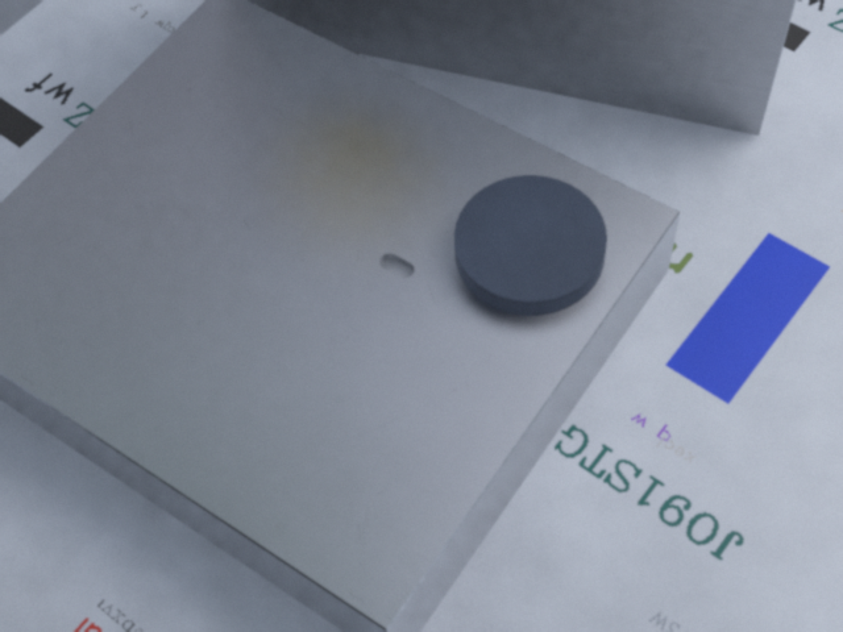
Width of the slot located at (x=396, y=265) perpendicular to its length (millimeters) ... 6
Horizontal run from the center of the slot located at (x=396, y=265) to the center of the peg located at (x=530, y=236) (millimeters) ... 43
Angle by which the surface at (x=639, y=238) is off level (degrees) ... 0
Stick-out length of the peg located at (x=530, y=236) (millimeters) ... 9
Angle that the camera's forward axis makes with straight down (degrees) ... 31
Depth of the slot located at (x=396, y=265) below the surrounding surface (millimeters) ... 3
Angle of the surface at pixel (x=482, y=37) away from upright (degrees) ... 0
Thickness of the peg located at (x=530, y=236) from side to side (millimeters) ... 49
